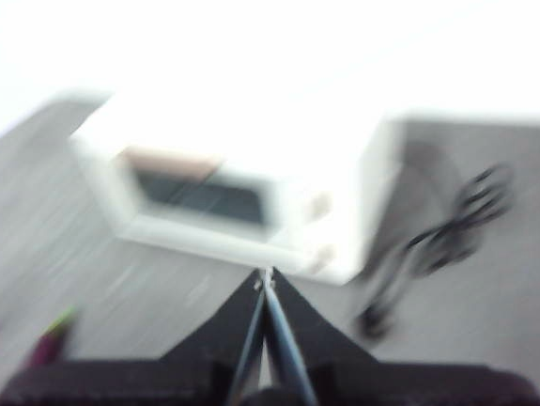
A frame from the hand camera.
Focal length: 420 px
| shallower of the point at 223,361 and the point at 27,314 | The point at 223,361. |
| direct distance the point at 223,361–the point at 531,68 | 29.7 inches. |
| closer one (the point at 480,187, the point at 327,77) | The point at 480,187. |
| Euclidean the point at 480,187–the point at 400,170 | 5.1 inches. |
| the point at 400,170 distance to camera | 26.8 inches. |
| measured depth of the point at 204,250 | 24.6 inches. |
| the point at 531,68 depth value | 26.0 inches. |
